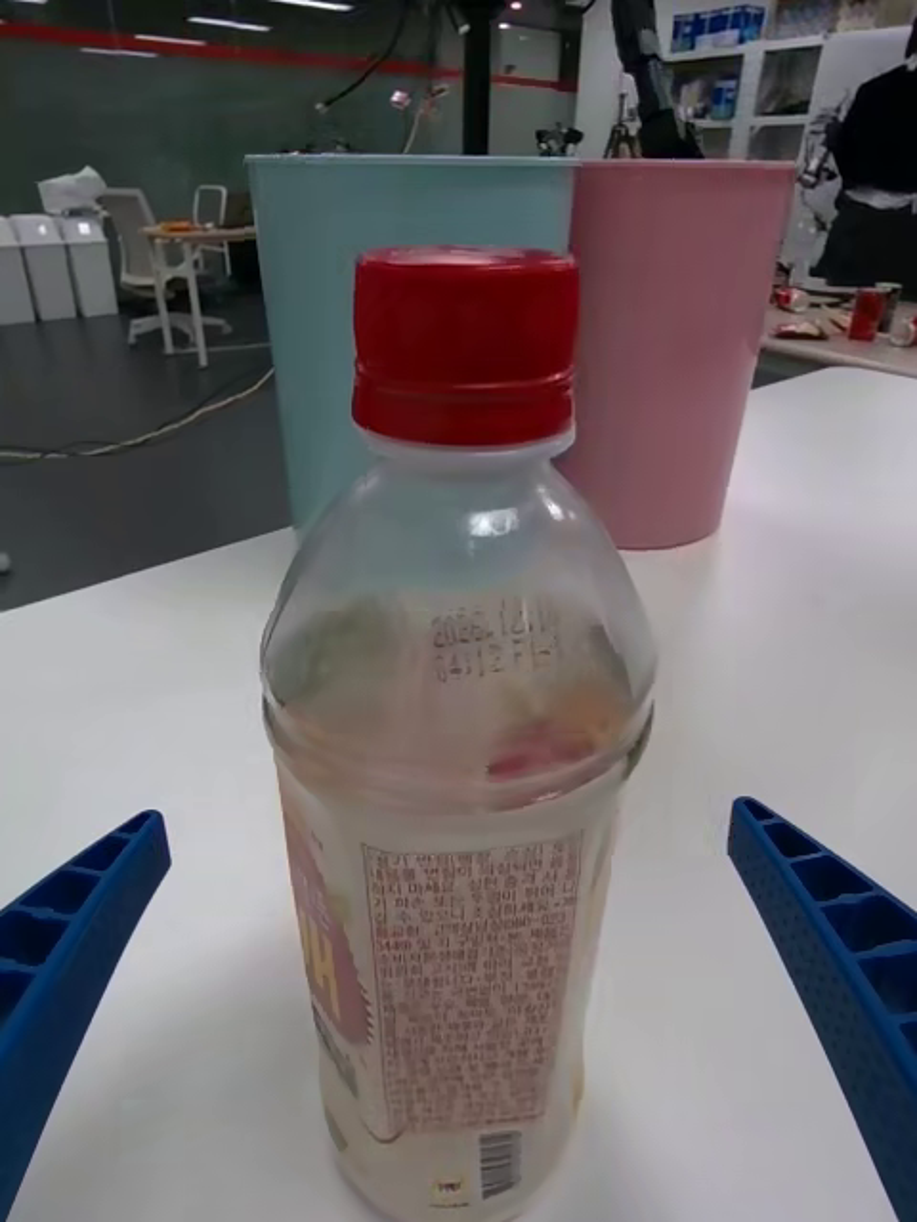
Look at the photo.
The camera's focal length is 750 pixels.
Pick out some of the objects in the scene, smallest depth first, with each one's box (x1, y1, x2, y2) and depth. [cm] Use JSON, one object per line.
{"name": "clear plastic bottle", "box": [262, 248, 655, 1222], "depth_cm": 10.2}
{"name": "light blue bin", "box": [248, 155, 575, 529], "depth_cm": 31.3}
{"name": "pink bin", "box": [558, 160, 793, 548], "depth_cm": 39.8}
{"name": "wooden table", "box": [760, 307, 917, 378], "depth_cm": 146.2}
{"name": "red can", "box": [848, 288, 888, 342], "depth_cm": 152.9}
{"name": "wooden table", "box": [143, 225, 256, 367], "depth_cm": 425.3}
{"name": "white chair", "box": [99, 189, 231, 346], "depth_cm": 465.9}
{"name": "white trash bin", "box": [10, 214, 76, 321], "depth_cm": 530.9}
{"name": "white trash bin", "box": [57, 216, 118, 317], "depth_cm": 548.6}
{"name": "white shelf", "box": [764, 34, 827, 53], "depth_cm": 572.6}
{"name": "white shelf", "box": [665, 44, 751, 65], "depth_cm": 618.5}
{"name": "white shelf", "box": [751, 113, 810, 128], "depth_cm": 619.6}

